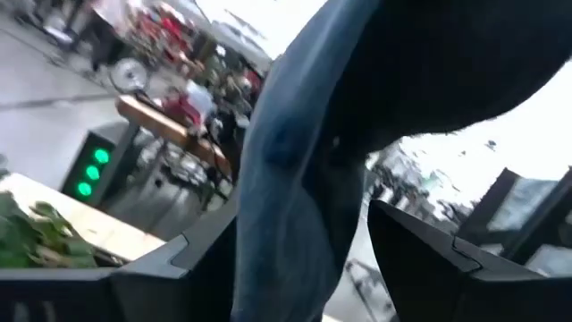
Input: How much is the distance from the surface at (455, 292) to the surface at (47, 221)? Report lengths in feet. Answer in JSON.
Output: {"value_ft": 1.4}
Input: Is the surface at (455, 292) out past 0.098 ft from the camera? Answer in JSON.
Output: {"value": true}
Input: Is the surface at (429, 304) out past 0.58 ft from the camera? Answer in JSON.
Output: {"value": false}
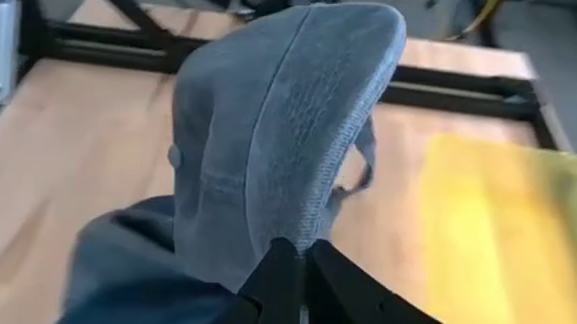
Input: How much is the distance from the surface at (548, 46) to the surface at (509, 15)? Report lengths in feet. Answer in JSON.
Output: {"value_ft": 1.1}
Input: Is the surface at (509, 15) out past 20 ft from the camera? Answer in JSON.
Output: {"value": false}
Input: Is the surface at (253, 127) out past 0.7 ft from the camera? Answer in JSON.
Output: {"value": false}
